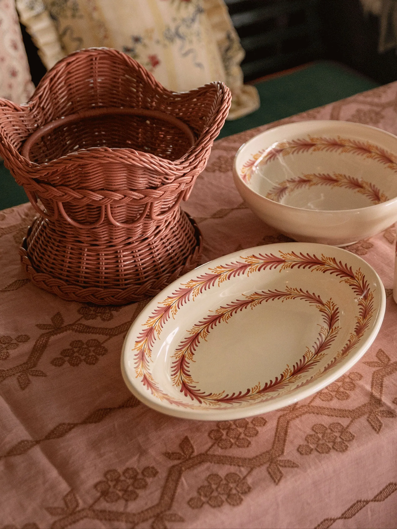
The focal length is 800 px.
The wicker basket base @ (107, 293) and the oval ceramic platter @ (252, 331) are 0.192 meters apart.
Comparing the real dimensions of the wicker basket base and the oval ceramic platter, the bigger is the oval ceramic platter.
The wicker basket base is at a depth of 1.005 meters.
Measured from the camera, the oval ceramic platter is 0.958 meters away.
